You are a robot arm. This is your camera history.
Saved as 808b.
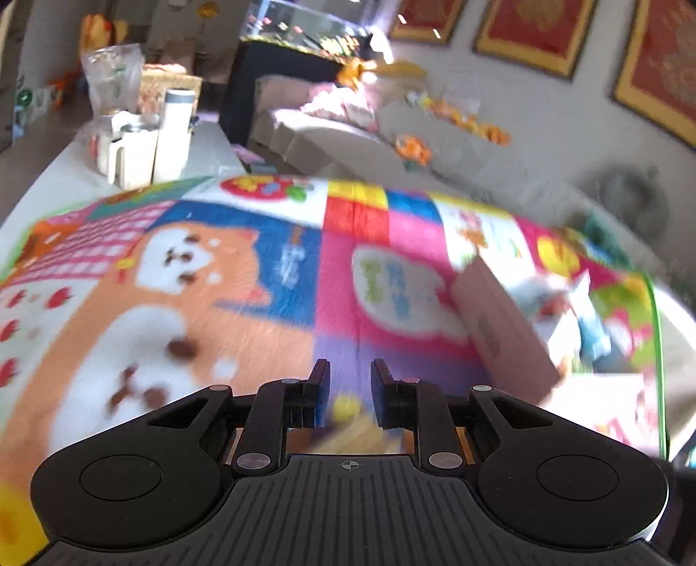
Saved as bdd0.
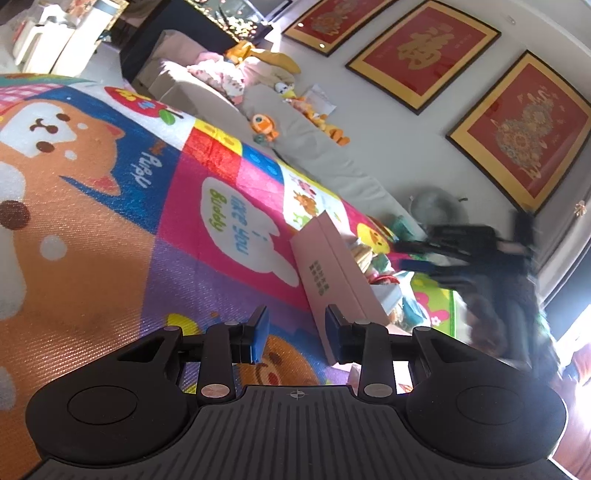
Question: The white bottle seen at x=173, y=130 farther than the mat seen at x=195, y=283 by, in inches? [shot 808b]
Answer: 11.6

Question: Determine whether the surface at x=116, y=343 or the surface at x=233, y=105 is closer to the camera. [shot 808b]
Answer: surface at x=116, y=343

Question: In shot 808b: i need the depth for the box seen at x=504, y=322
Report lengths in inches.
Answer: 11.0

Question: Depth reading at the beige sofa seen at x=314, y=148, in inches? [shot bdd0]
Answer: 57.9

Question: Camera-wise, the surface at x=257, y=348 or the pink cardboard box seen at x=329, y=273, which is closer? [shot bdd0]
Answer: surface at x=257, y=348

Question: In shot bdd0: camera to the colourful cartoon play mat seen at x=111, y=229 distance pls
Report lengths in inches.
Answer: 5.8

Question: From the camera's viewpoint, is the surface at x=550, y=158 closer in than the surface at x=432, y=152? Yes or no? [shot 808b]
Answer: yes

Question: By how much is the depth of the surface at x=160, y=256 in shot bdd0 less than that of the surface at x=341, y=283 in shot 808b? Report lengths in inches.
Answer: 6.1

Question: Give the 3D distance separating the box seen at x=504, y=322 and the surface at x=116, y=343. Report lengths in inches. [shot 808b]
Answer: 12.6

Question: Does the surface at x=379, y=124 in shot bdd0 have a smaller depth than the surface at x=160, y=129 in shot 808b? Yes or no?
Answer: no

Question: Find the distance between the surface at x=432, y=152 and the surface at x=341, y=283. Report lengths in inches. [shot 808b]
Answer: 57.4

